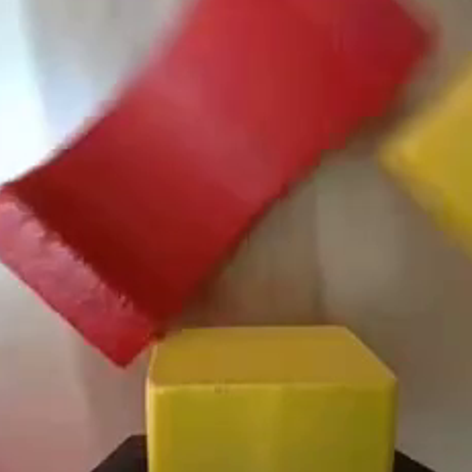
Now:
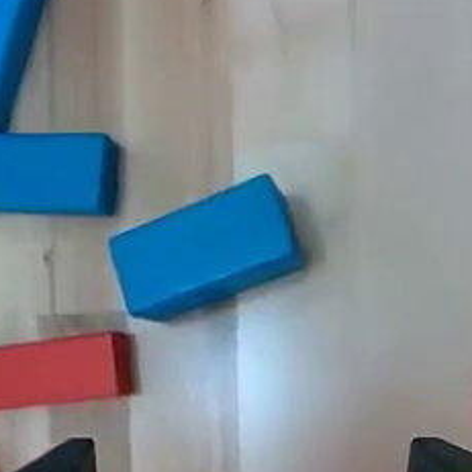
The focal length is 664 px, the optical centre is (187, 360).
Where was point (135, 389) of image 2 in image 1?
out of view
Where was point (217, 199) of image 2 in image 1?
out of view
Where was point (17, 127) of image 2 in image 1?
out of view
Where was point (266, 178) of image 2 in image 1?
out of view
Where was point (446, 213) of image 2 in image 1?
out of view
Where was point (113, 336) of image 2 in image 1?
out of view
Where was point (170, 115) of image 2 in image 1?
out of view
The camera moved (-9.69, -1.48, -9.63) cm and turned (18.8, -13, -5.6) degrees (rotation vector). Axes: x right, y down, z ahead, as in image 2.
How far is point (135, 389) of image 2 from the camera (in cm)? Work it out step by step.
Same point in image 1: out of view, so can't triangulate
Depth ~ 25.7 cm
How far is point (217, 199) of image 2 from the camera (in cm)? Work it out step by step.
Same point in image 1: out of view, so can't triangulate
Depth ~ 21.9 cm
